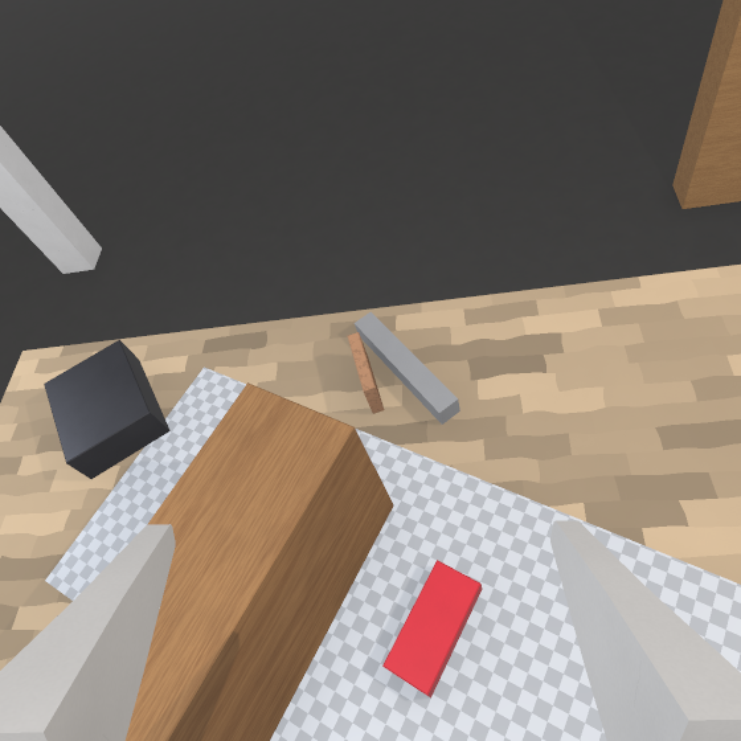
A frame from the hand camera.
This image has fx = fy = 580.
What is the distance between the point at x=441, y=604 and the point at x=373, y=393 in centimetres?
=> 15.7
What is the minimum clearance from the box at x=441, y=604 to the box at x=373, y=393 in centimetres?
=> 13.0
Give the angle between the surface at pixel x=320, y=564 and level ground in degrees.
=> 90
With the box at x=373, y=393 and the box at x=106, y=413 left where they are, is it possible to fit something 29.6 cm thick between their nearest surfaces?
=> No.
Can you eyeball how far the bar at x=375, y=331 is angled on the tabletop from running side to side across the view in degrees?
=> 55
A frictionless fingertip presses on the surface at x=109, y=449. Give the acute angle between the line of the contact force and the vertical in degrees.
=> 90
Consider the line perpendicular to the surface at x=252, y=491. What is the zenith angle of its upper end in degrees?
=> 0
